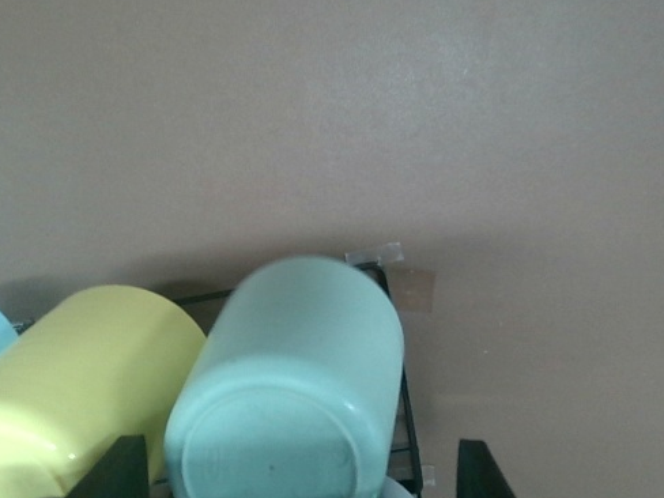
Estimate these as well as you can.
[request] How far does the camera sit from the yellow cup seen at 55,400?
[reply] roughly 15 cm
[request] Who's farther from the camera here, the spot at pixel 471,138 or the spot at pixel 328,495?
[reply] the spot at pixel 471,138
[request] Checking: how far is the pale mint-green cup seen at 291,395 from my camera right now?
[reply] roughly 14 cm
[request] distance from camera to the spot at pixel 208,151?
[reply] roughly 28 cm
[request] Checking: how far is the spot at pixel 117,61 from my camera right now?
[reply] roughly 28 cm
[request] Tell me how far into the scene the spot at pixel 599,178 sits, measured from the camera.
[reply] roughly 27 cm
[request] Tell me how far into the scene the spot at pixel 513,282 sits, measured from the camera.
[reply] roughly 28 cm
